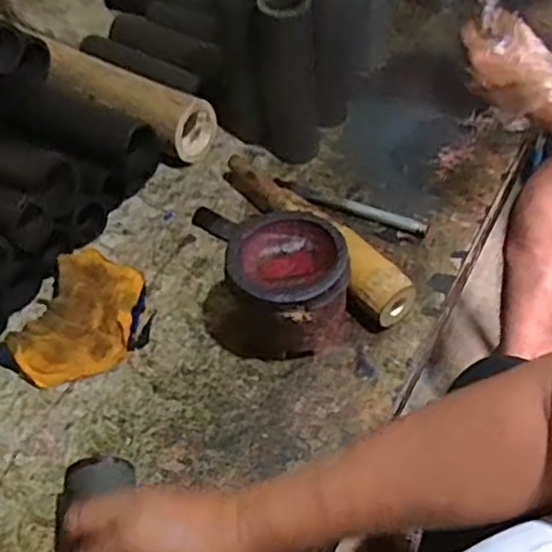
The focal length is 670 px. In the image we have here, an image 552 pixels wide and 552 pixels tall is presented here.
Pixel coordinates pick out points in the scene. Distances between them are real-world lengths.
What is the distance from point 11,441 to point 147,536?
252mm

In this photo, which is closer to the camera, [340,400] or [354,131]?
[340,400]

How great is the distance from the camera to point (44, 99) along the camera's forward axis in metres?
0.821

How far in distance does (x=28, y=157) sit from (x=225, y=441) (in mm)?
367

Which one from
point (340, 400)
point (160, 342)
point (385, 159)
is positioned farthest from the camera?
point (385, 159)

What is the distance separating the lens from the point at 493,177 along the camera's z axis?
2.667 feet

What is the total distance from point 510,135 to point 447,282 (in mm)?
248

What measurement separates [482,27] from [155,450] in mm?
575

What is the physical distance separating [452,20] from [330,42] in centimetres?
26.0

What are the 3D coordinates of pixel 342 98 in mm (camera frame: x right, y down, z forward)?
(86, -213, 893)

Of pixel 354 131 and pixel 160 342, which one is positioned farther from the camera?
pixel 354 131

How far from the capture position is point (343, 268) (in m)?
0.613

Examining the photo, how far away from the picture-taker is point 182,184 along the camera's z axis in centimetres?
84.6

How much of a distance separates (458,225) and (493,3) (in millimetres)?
240

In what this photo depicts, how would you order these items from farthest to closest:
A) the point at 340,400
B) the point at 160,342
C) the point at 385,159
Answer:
the point at 385,159 → the point at 160,342 → the point at 340,400

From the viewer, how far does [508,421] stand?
1.259 feet

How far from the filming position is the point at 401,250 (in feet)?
2.418

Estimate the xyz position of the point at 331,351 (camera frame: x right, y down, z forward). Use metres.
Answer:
(0.055, 0.076, 0.657)

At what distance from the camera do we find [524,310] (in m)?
0.846

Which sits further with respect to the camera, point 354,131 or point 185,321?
point 354,131

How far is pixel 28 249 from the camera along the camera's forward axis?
69.6 cm

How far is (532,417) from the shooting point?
382 mm

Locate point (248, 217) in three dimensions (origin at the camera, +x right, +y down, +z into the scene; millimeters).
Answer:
(-29, -61, 795)
